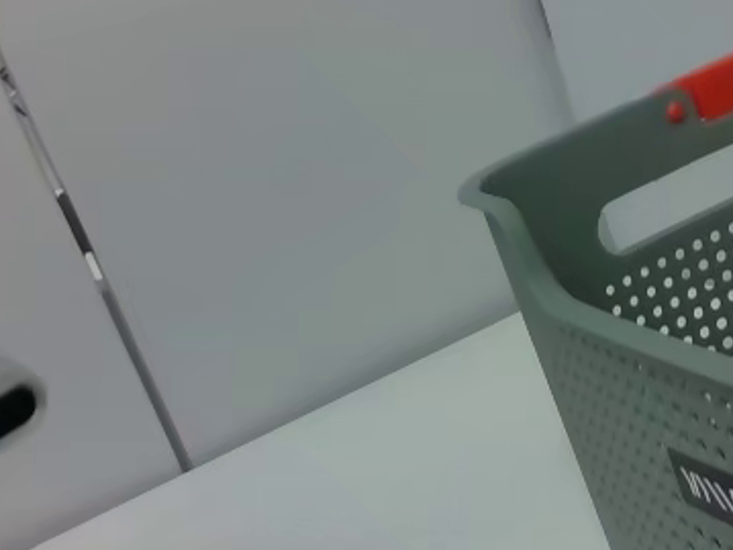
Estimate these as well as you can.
<question>I need the actual distance from pixel <527, 170> to pixel <570, 156>, not the on-screen one.
[a] 42 mm [b] 76 mm [c] 23 mm</question>
<answer>c</answer>
<question>What's the depth to pixel <570, 156>?
[a] 543 mm [b] 299 mm</question>
<answer>a</answer>
<question>What is the depth value of pixel <554, 105>?
[a] 1894 mm [b] 947 mm</question>
<answer>b</answer>
<question>Camera distance of pixel <411, 203>?
[a] 931 mm [b] 620 mm</question>
<answer>a</answer>
